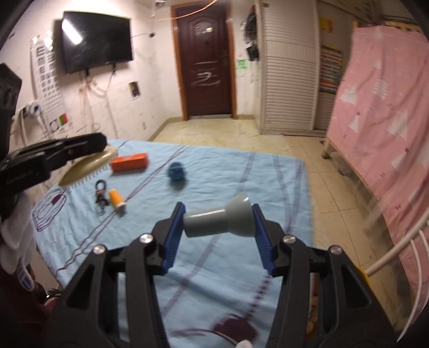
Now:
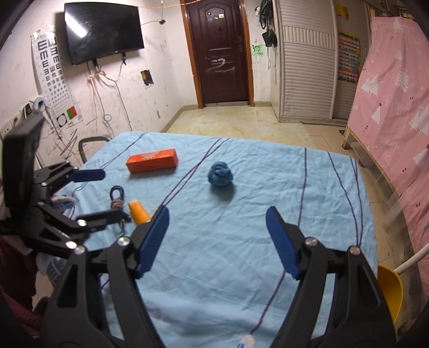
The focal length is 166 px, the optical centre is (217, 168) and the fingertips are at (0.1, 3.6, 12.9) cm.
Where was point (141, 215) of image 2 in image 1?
[116, 200]
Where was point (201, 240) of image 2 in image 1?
[156, 216]
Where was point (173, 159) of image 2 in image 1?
[144, 161]
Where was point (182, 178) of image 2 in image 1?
[149, 175]
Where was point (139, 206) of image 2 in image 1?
[116, 194]
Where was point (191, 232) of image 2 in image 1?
[150, 211]
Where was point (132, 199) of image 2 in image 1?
[111, 189]
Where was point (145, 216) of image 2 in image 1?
[120, 200]
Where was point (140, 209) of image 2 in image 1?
[116, 196]
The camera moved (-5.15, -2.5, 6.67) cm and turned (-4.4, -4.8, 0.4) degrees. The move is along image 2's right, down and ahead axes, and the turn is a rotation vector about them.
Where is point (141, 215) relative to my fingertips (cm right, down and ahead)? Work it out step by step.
Match in image 1: (116, 200)
Lens distortion: large, but it mostly cancels out here
Without the rotation = (116, 200) rotated by (4.4, 4.8, -0.4) degrees = (135, 186)
Shift in y = 186 − 215 = -29 px
Pixels from centre = 186 − 168 = 18 px
Depth = (focal length × move down − pixels from centre × move ahead) / shift = (166 × (-2.5) − 18 × 6.67) / (-29) = (-415 − 120.06) / (-29) = -535.06 / (-29) = 18.5 cm
Right of the camera ≈ -9.6 cm
Down from the camera ≈ 5.9 cm
From the fingertips = (right, down, depth) − fingertips = (-9.6, 5.9, 18.5) − (0.1, 3.6, 12.9) = (-9.7, 2.3, 5.6) cm
Is that point where the fingertips would close? no
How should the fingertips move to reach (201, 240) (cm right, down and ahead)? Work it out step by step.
Match in image 1: (156, 216)
Lens distortion: small
Without the rotation = (156, 216) rotated by (4.4, 4.8, -0.4) degrees = (173, 202)
Shift in y = 202 − 240 = -38 px
Pixels from centre = 202 − 168 = 34 px
Depth = (focal length × move down − pixels from centre × move ahead) / shift = (166 × (-2.5) − 34 × 6.67) / (-38) = (-415 − 226.78) / (-38) = -641.78 / (-38) = 16.9 cm
Right of the camera ≈ -1.8 cm
Down from the camera ≈ 7.9 cm
From the fingertips = (right, down, depth) − fingertips = (-1.8, 7.9, 16.9) − (0.1, 3.6, 12.9) = (-1.9, 4.3, 4.0) cm
Is that point where the fingertips would close? no
